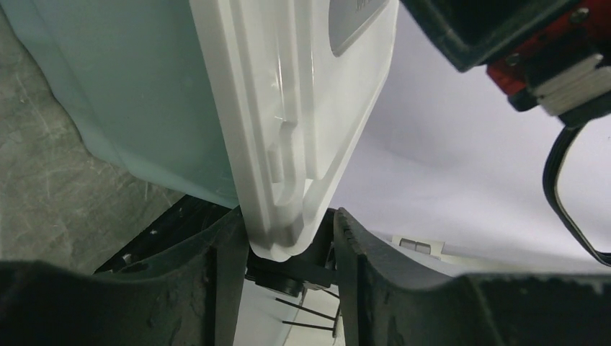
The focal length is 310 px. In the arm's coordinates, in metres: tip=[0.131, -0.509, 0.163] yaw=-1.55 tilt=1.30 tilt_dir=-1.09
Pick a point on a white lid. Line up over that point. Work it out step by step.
White lid: pixel (295, 91)
Spot straight below the gripper: (62, 169)
Error right in the image ~ -0.007 m (as if seen from straight overhead; perspective puts the point's pixel right of the landing spot)
Error up in the image ~ 0.058 m
Image right, in the arm's axes = (cos(yaw), sin(yaw)) = (cos(-1.55), sin(-1.55)) = (0.021, -1.000)
Image up, in the arm's axes = (-sin(yaw), cos(yaw)) = (1.000, 0.021)
Move = error right * image right + error up * image up = -0.007 * (0.021, -1.000) + 0.058 * (1.000, 0.021) = (0.058, 0.008) m
Goal = tip + move = (0.131, -0.509) + (0.058, 0.008) = (0.189, -0.501) m
Length of the move = sqrt(0.058**2 + 0.008**2) = 0.059 m
Already lined up (within 0.02 m)? 0.059 >= 0.02, so no
